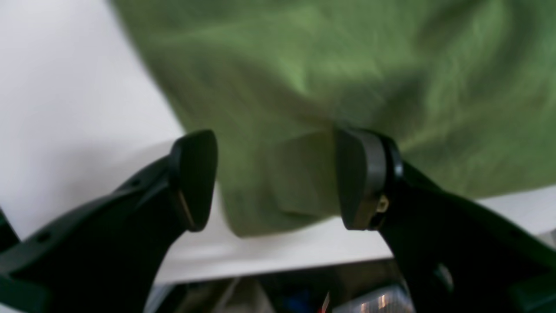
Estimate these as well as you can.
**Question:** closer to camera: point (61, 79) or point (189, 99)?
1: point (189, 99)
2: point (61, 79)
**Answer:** 1

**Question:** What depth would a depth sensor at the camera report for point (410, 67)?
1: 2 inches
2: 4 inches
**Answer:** 2

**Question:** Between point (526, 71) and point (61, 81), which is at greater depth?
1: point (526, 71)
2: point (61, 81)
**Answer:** 2

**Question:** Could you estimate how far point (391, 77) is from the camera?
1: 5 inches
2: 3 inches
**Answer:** 1

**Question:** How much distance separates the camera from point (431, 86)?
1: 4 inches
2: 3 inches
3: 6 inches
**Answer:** 1

